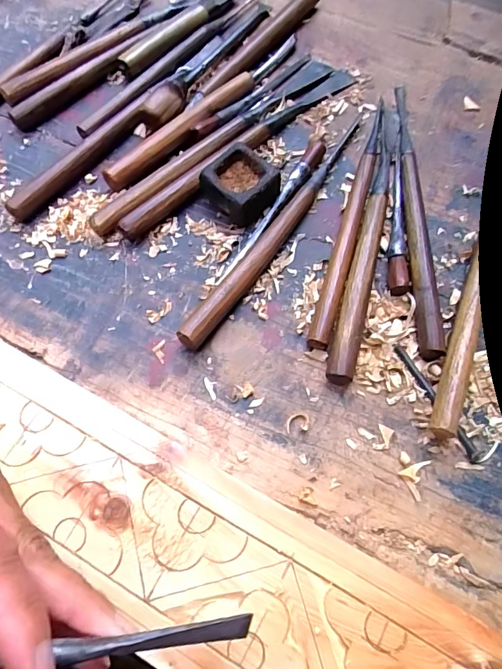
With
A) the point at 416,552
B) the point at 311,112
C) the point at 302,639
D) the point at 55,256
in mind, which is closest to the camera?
the point at 302,639

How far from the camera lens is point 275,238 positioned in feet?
1.122

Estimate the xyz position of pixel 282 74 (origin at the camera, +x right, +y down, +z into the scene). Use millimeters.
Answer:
(29, -239, 419)

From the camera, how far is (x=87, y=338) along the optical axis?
324 millimetres

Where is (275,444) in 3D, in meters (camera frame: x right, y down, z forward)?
(0.015, 0.071, 0.293)

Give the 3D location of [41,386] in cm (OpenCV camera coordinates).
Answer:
(-12.9, 3.2, 28.1)

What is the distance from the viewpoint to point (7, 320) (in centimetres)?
33.2

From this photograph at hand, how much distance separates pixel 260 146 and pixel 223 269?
0.401 feet

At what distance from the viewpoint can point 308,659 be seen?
225mm

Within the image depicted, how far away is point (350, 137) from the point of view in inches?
15.37

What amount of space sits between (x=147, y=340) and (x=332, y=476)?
154 millimetres

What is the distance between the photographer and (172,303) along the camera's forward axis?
33.5 centimetres

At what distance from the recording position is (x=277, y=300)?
335mm

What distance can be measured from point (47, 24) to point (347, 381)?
0.465 metres

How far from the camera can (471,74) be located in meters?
0.420

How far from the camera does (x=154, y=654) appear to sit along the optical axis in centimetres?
22.9

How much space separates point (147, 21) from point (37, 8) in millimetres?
131

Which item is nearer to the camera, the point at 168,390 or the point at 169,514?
the point at 169,514

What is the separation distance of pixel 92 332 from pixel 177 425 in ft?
0.305

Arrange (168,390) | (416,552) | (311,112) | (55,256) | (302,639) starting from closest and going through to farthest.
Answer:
1. (302,639)
2. (416,552)
3. (168,390)
4. (55,256)
5. (311,112)

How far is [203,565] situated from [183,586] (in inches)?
0.56

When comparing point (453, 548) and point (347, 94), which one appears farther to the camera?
point (347, 94)

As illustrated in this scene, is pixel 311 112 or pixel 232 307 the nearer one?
pixel 232 307
